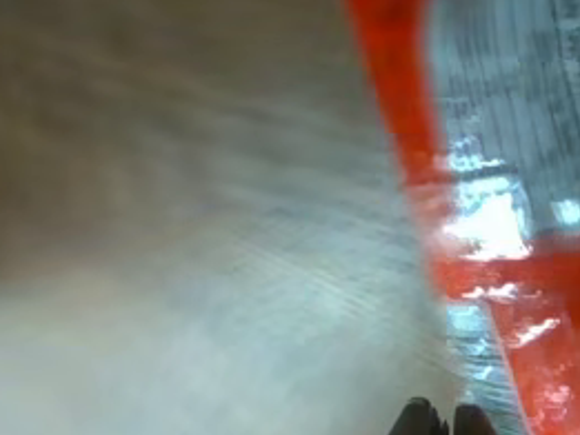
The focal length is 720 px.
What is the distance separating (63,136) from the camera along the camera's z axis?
245mm

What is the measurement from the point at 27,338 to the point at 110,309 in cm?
7.6

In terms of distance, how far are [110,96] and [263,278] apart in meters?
0.07

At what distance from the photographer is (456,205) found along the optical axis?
0.10m

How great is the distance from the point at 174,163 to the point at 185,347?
6.4cm

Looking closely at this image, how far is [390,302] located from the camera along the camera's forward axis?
0.554 feet

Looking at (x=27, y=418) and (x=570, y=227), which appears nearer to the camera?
(x=570, y=227)

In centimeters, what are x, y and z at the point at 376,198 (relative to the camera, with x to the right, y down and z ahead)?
(2.0, -0.4, 16.0)

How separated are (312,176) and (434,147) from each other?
0.07 metres

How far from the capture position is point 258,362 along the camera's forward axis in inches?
8.51

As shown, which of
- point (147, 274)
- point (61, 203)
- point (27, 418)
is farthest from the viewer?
point (27, 418)

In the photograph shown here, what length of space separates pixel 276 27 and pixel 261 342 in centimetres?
9.2

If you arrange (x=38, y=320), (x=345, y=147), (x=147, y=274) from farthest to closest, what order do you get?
(x=38, y=320)
(x=147, y=274)
(x=345, y=147)

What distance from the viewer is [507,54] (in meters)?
0.09

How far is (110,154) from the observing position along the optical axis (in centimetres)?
23.0

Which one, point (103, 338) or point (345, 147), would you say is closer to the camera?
point (345, 147)

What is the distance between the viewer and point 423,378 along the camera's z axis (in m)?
0.17

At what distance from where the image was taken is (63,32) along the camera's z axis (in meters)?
0.22

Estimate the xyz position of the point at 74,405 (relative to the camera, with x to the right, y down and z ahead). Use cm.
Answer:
(-8.4, 7.5, 31.9)

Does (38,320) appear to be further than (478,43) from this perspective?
Yes

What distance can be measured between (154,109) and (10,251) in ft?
0.42

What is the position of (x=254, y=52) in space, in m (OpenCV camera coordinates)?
(-0.008, -0.039, 0.171)

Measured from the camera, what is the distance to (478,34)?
0.09 meters
